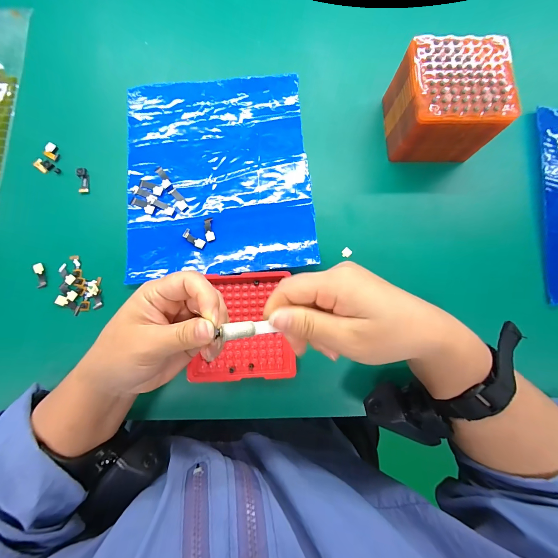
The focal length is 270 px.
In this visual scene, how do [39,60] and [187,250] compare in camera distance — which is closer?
[187,250]

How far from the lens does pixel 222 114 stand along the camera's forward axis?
306 millimetres

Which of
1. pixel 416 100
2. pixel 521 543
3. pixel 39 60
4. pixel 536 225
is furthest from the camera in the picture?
pixel 39 60

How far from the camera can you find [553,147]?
0.984ft

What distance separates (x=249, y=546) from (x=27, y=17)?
590 mm

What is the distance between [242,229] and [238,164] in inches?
2.94

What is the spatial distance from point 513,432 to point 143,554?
0.828ft

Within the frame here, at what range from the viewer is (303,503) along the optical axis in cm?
19.4

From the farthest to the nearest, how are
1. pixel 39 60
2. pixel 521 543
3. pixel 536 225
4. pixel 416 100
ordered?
pixel 39 60 → pixel 536 225 → pixel 416 100 → pixel 521 543

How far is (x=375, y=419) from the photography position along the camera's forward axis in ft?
0.692

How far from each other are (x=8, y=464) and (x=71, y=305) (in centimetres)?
13.3

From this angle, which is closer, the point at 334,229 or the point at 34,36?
the point at 334,229

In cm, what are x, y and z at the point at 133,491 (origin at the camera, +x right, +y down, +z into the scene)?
(-11.2, 16.4, 21.0)

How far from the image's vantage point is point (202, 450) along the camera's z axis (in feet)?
0.754

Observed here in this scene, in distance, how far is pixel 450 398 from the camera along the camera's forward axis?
0.193m

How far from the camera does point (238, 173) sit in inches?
11.56

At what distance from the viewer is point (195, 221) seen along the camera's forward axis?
285mm

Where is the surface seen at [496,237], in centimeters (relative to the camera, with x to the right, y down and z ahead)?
(22.9, -4.4, 28.5)

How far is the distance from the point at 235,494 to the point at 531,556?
0.636ft

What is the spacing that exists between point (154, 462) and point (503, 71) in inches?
17.89

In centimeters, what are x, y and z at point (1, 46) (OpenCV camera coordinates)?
(-32.8, -27.5, 32.0)

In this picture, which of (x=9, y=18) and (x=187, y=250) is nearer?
(x=187, y=250)

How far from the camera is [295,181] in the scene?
0.291 m
